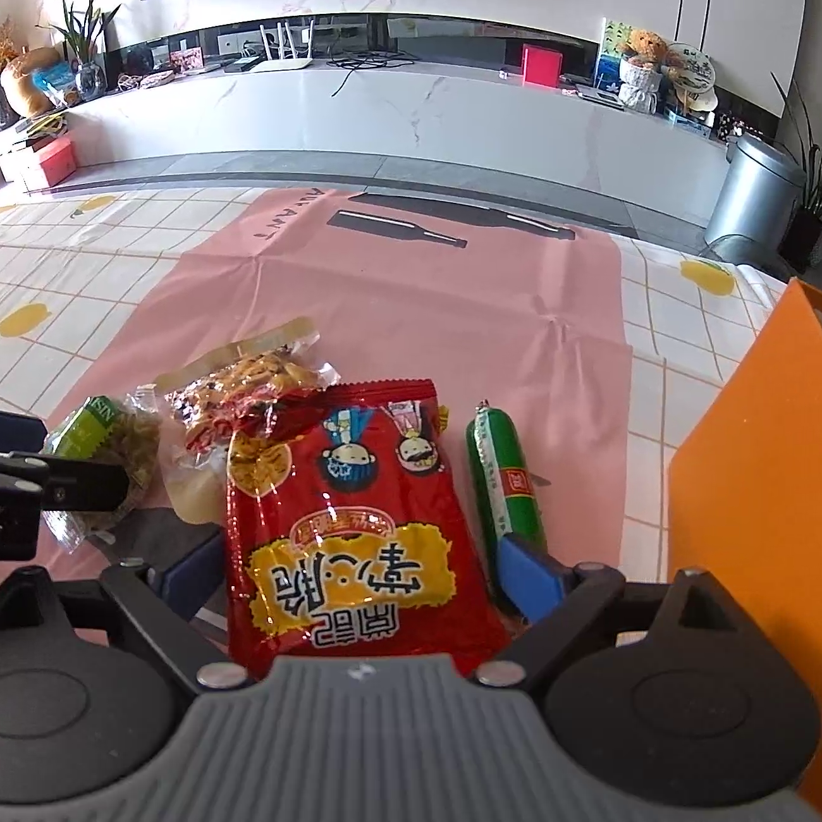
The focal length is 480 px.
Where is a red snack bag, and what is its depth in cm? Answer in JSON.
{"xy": [354, 554], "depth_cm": 14.0}
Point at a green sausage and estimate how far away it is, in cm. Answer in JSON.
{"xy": [504, 495], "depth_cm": 16.8}
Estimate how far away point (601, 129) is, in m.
1.092
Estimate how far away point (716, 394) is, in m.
0.220
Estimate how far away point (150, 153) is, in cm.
152.0
